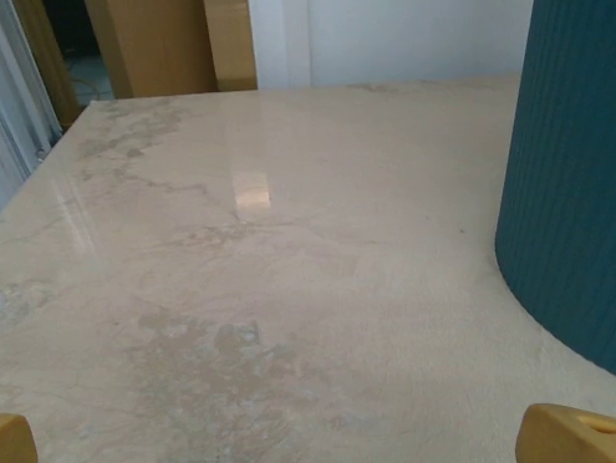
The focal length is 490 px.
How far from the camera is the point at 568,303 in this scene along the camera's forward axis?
240mm

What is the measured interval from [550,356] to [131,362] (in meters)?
0.218

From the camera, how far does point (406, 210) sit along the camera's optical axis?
13.92 inches

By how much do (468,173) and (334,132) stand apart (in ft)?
0.420

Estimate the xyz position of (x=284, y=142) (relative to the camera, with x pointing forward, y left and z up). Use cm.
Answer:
(44.2, 2.2, 8.0)

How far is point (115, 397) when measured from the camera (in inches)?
9.38

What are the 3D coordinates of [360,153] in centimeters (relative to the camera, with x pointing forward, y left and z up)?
(42.1, -4.4, 6.6)

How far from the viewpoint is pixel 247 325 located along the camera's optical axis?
274mm

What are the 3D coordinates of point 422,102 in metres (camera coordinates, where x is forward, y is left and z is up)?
(0.491, -0.111, 0.126)

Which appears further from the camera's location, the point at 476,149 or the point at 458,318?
the point at 476,149

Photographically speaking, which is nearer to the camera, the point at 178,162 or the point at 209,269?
the point at 209,269

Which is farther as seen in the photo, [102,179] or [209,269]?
[102,179]

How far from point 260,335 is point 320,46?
0.380 metres

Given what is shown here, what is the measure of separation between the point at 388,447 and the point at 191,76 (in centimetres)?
132.4

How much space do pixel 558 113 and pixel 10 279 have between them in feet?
1.091

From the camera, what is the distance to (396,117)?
1.542ft

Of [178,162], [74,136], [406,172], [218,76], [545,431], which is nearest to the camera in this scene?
[545,431]

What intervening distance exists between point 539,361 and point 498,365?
0.067ft

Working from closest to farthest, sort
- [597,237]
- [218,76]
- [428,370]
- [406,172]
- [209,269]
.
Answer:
1. [597,237]
2. [428,370]
3. [209,269]
4. [406,172]
5. [218,76]

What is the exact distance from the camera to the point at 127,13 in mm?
1143

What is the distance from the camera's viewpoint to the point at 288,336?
266 mm

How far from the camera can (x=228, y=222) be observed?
1.156 ft

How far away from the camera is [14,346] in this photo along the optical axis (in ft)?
0.875
